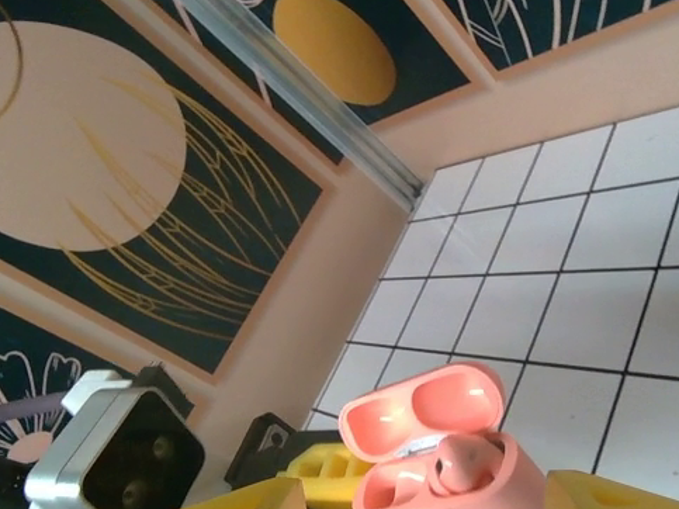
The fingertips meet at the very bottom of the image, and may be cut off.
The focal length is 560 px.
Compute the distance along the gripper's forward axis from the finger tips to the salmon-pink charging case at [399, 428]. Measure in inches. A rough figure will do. 3 inches.
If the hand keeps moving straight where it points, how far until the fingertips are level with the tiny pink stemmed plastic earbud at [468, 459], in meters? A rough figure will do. 0.04 meters.
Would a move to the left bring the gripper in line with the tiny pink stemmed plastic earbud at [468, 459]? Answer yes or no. No.
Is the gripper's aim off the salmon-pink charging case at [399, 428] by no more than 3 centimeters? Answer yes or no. No.
